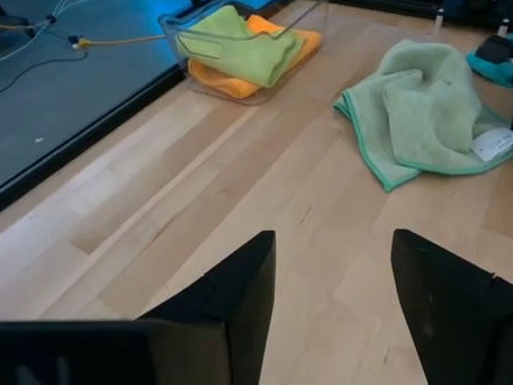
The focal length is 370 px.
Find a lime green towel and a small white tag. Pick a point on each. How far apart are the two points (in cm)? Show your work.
Lime green towel: pixel (253, 59), depth ≈ 51.1 cm
Small white tag: pixel (498, 139), depth ≈ 41.8 cm
Offset across the image ≈ 31.9 cm
Depth offset = 51.1 − 41.8 = 9.3 cm
Total distance = √(offset across the image² + depth offset²) = √(31.9² + 9.3²) = 33.2 cm
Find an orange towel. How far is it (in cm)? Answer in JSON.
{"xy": [236, 87], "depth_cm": 52.0}
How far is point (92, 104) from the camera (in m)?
2.154
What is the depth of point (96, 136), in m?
0.493
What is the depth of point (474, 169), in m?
0.406
